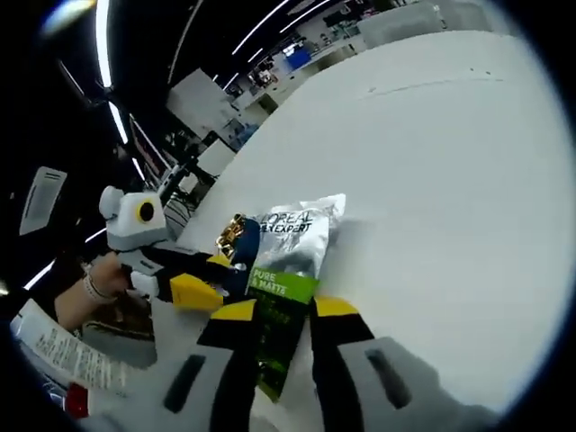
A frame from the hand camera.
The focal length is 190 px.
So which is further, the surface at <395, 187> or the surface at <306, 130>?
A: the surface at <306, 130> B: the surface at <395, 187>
A

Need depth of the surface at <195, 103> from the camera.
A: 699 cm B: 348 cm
B

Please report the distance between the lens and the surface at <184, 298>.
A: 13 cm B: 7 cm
A

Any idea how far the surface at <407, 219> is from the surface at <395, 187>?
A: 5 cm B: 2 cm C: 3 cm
C

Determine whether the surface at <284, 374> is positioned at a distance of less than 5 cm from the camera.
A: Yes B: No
B

